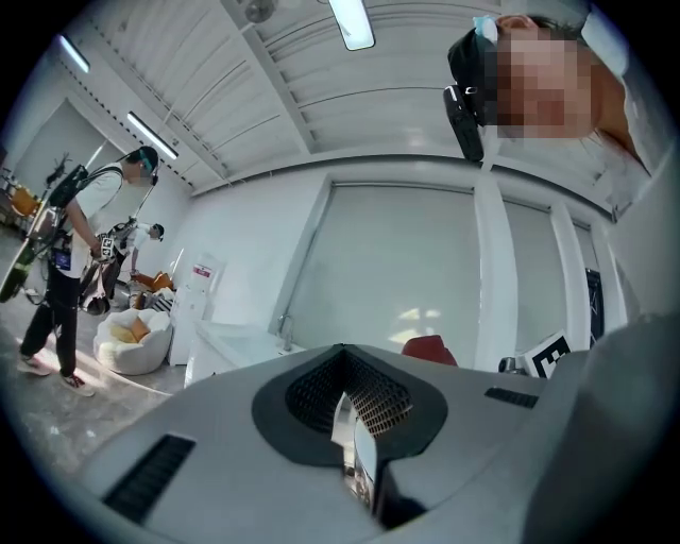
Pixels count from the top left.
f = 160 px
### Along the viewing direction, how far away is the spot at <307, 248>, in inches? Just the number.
64.4

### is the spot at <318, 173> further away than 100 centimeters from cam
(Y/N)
Y.

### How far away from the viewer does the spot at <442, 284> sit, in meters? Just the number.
1.165

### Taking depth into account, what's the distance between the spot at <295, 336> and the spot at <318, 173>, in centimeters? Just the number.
188.1

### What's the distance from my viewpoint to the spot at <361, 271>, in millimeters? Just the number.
1389

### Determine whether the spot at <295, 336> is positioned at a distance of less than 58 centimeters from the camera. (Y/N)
N.

